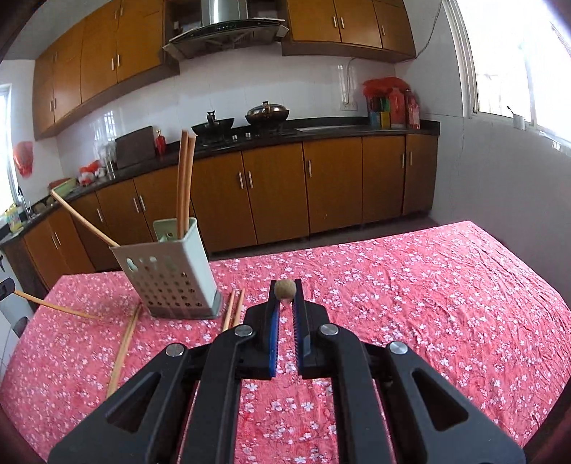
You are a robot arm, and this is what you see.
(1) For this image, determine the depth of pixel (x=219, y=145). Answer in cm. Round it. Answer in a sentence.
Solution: In this image, the depth of pixel (x=219, y=145) is roughly 132 centimetres.
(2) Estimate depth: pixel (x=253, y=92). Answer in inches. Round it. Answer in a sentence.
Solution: In this image, the depth of pixel (x=253, y=92) is roughly 62 inches.
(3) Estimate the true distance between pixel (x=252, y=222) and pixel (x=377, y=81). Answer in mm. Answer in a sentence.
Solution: As the crow flies, pixel (x=252, y=222) to pixel (x=377, y=81) is 1669 millimetres.
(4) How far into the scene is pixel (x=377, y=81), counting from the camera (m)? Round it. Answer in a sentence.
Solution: The z-distance from the camera to pixel (x=377, y=81) is 1.55 metres.
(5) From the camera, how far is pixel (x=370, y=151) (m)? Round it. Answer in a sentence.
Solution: Looking through the camera, pixel (x=370, y=151) is about 1.39 metres away.
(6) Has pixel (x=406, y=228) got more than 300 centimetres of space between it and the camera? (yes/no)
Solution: No
